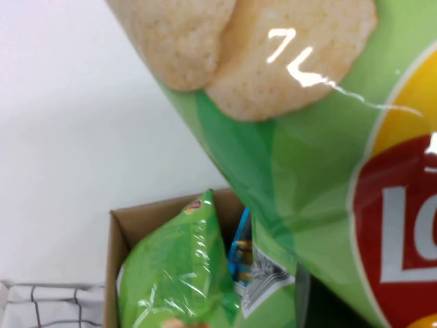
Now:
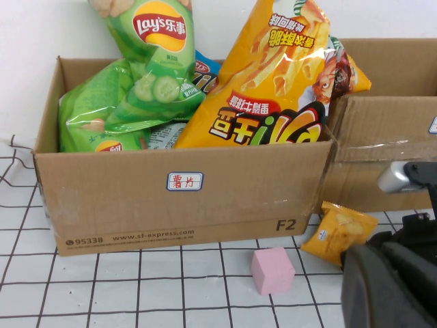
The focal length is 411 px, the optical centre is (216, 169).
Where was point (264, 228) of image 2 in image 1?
out of view
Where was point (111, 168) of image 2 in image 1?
out of view
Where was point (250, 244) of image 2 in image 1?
out of view
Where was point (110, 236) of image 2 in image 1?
out of view
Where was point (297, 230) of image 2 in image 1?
out of view
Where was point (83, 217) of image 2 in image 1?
out of view
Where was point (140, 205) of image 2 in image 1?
out of view
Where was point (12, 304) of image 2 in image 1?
out of view
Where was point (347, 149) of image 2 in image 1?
out of view
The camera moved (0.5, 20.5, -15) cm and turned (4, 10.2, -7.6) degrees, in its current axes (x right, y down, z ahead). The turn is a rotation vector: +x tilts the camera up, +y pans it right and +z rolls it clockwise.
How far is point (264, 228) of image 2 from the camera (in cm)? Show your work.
Match in image 1: out of view, so can't triangulate
Depth by eye ~ 56.0 cm
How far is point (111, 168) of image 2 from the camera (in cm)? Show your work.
Match in image 1: out of view, so can't triangulate
Depth by eye ~ 41.8 cm
